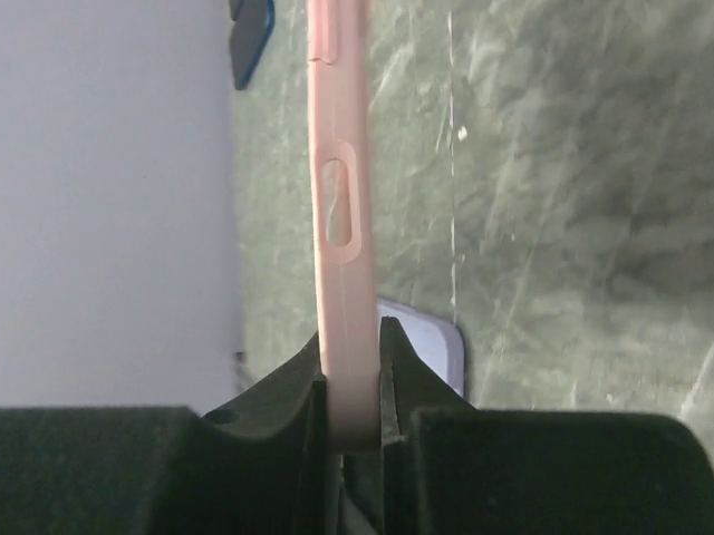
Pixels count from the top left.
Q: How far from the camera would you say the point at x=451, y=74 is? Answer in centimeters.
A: 23.9 centimeters
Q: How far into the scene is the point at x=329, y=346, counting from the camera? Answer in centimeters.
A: 9.9 centimeters
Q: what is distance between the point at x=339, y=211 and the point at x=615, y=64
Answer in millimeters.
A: 122 millimeters
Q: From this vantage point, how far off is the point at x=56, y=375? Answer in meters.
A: 0.653 meters
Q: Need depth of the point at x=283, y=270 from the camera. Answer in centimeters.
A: 51.1 centimeters
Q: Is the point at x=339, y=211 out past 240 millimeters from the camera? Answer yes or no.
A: no
